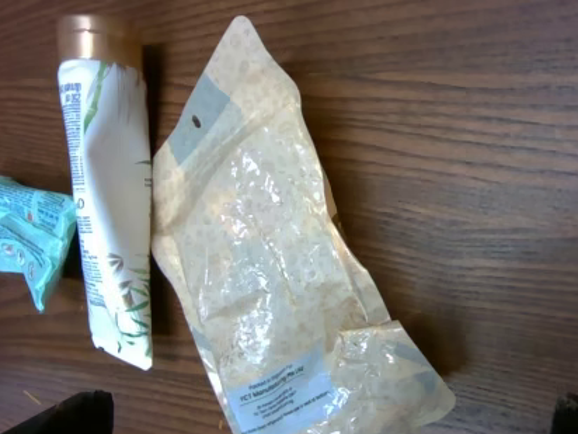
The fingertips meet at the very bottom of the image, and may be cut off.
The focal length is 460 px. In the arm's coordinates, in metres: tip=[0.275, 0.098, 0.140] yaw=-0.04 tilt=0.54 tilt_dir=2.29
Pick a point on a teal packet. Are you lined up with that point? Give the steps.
Teal packet: pixel (17, 224)
Where the gripper would land: (440, 307)
Offset right in the image ≈ -0.300 m
Offset up in the image ≈ 0.043 m
Image right, in the arm's axes = (cos(yaw), sin(yaw)) = (cos(-0.04), sin(-0.04)) = (0.999, -0.040)
Image up, in the arm's axes = (-sin(yaw), cos(yaw)) = (0.040, 0.999)
Move = offset right × image right + offset up × image up = -0.300 × (0.999, -0.040) + 0.043 × (0.040, 0.999) = (-0.298, 0.055) m
Target = tip + move = (0.275, 0.098) + (-0.298, 0.055) = (-0.023, 0.153) m
Distance to move = √((-0.298)² + 0.055²) = 0.303 m
Lined up (within 0.02 m)? 0.303 ≥ 0.02, so no
